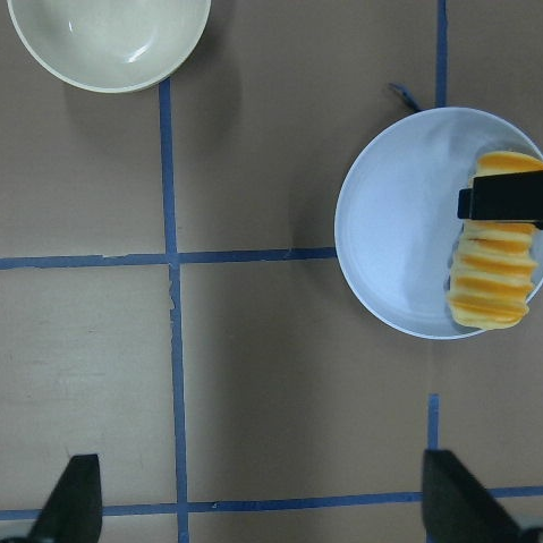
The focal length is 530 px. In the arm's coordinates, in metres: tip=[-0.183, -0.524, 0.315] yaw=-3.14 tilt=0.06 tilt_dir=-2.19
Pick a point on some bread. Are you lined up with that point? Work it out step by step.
Bread: at (490, 286)
Where the gripper would land: (221, 314)
Offset right in the image ~ 0.221 m
Offset up in the image ~ 0.025 m
Image right, in the arm's axes = (cos(yaw), sin(yaw)) = (cos(-3.14), sin(-3.14)) = (-1.000, -0.002)
Image up, in the arm's axes = (-sin(yaw), cos(yaw)) = (0.002, -1.000)
Move = offset right * image right + offset up * image up = 0.221 * (-1.000, -0.002) + 0.025 * (0.002, -1.000) = (-0.221, -0.025) m
Target = tip + move = (-0.183, -0.524) + (-0.221, -0.025) = (-0.404, -0.549) m
Distance to move = sqrt((-0.221)**2 + (-0.025)**2) = 0.222 m
Lined up (within 0.02 m)? 0.222 >= 0.02, so no
